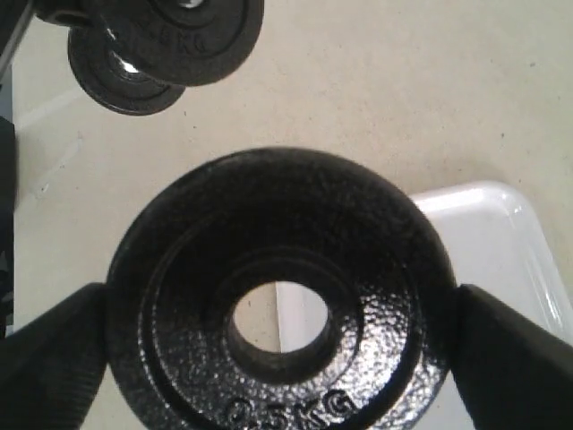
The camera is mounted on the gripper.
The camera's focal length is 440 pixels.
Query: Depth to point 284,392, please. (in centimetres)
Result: approx. 9.8 cm
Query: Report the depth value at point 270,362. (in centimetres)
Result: approx. 8.6 cm
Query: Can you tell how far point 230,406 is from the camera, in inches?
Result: approx. 2.5 in
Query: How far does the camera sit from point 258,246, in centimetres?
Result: approx. 9.3 cm
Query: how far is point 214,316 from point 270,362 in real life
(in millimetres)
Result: approx. 17 mm
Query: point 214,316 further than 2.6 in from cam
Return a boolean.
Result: true
